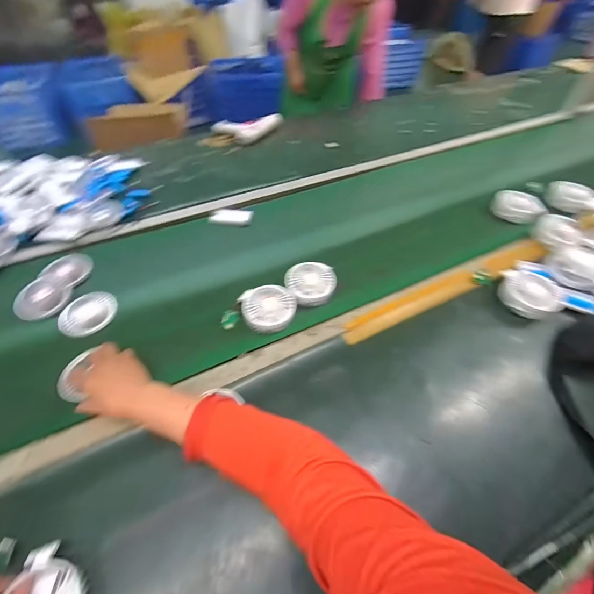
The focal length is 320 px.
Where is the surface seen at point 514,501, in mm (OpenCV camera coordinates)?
(279, 263, 423)

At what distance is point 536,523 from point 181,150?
107.8 cm

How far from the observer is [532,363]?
1.801 feet

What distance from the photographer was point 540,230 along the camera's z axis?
2.293 feet

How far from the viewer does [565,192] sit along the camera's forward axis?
0.780 meters

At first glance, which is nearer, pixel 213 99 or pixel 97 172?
pixel 97 172

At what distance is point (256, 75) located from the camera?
2.202 meters

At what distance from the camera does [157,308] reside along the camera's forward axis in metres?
0.635

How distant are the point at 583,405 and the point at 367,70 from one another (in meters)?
1.612

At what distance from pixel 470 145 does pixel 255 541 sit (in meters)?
1.069

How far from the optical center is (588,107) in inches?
43.01

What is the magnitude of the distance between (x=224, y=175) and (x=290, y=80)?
113.8 cm

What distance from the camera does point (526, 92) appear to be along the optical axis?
51.96 inches

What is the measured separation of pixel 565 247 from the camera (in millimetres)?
632

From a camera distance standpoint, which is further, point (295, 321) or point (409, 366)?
point (295, 321)

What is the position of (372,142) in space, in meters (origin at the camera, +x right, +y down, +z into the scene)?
(0.243, -0.500, 1.014)

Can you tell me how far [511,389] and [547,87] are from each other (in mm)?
1441

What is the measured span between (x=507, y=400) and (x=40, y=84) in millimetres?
2799

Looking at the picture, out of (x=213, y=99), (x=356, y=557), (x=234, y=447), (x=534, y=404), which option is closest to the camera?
(x=356, y=557)

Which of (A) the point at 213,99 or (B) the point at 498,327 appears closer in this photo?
(B) the point at 498,327

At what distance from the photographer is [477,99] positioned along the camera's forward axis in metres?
1.233

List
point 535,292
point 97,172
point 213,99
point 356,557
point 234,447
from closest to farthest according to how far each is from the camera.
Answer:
point 356,557 → point 234,447 → point 535,292 → point 97,172 → point 213,99

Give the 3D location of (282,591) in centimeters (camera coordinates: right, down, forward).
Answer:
(-1.7, 33.3, 36.6)
